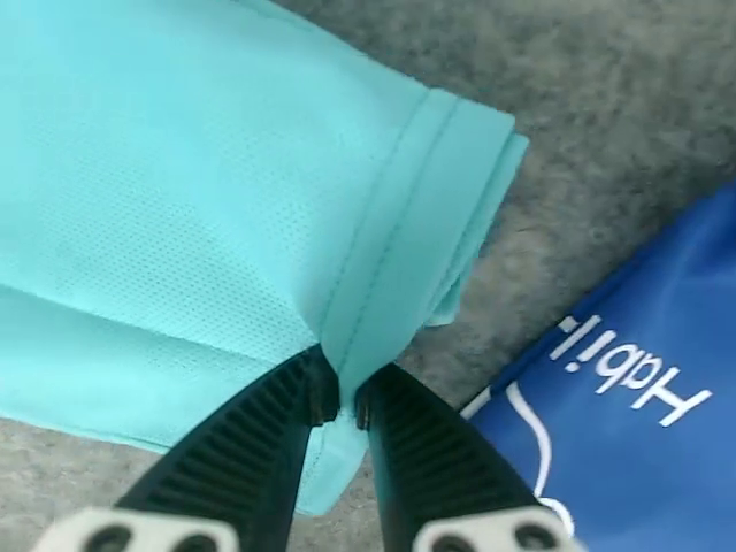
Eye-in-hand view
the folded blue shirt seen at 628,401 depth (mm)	169
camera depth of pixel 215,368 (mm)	147
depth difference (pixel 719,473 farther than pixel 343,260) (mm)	54
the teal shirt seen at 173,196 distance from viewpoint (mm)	128
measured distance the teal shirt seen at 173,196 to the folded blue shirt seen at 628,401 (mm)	151
